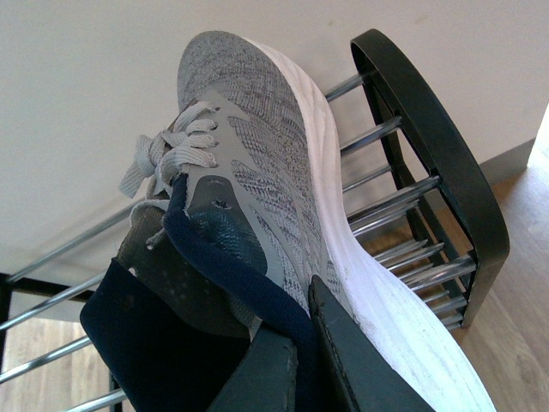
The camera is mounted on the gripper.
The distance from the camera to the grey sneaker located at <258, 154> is 12 centimetres.
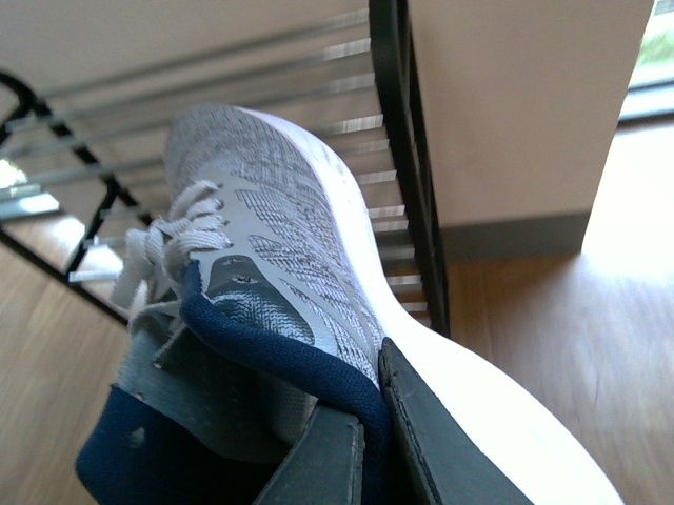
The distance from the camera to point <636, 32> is 41 centimetres.
